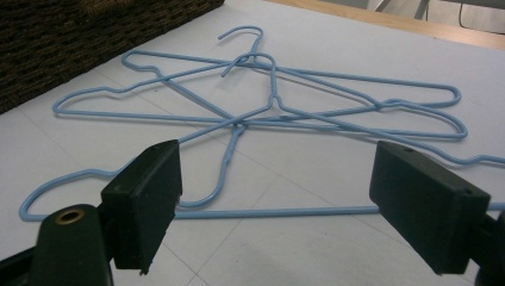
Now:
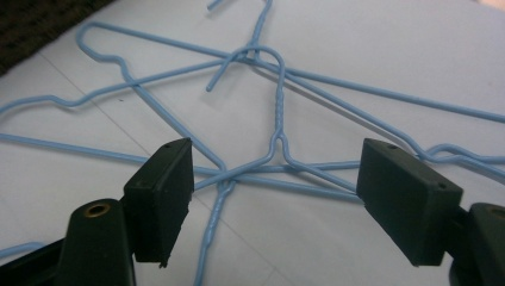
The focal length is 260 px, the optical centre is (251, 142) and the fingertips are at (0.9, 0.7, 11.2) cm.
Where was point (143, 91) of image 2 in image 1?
[172, 83]
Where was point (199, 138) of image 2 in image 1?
[216, 106]
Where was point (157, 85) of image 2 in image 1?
[183, 81]
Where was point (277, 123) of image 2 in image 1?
[272, 88]
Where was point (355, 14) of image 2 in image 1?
[322, 39]
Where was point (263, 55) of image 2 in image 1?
[260, 59]
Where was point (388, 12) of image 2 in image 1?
[345, 37]
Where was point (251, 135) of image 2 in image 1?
[254, 103]
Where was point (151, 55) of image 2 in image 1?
[177, 66]
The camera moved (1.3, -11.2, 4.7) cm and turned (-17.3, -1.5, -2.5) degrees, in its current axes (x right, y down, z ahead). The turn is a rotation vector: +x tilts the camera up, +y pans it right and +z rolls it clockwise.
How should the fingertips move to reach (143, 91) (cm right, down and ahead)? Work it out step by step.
Match in image 1: (172, 83)
Lens distortion: small
Without the rotation = (172, 83) rotated by (17.3, 1.5, 2.5) degrees = (175, -12)
Parallax in y = -12 − 91 = -103 px
Pixels from centre = -12 − 142 = -154 px
Depth = (focal length × move down − pixels from centre × move ahead) ÷ parallax = (260 × (-11.2) − (-154) × 4.7) ÷ (-103) = (-2912 − (-723.8)) ÷ (-103) = -2188.2 ÷ (-103) = 21.2 cm
Right of the camera = (x − centre x) × depth ÷ focal length = (143 − 251) × 21.2 ÷ 260 = -8.8 cm
Down from the camera = (y − centre y) × depth ÷ focal length = (91 − 142) × 21.2 ÷ 260 = -4.2 cm
From the fingertips = (right, down, depth) − fingertips = (-8.8, -4.2, 21.2) − (0.9, 0.7, 11.2) = (-9.7, -4.9, 10.0) cm
Between the fingers? no
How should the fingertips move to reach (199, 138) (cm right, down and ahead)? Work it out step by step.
Match in image 1: (216, 106)
Lens distortion: small
Without the rotation = (216, 106) rotated by (17.3, 1.5, 2.5) degrees = (224, 18)
Parallax in y = 18 − 138 = -120 px
Pixels from centre = 18 − 142 = -124 px
Depth = (focal length × move down − pixels from centre × move ahead) ÷ parallax = (260 × (-11.2) − (-124) × 4.7) ÷ (-120) = (-2912 − (-582.8)) ÷ (-120) = -2329.2 ÷ (-120) = 19.4 cm
Right of the camera = (x − centre x) × depth ÷ focal length = (199 − 251) × 19.4 ÷ 260 = -3.9 cm
Down from the camera = (y − centre y) × depth ÷ focal length = (138 − 142) × 19.4 ÷ 260 = -0.3 cm
From the fingertips = (right, down, depth) − fingertips = (-3.9, -0.3, 19.4) − (0.9, 0.7, 11.2) = (-4.8, -1.0, 8.2) cm
Between the fingers? no
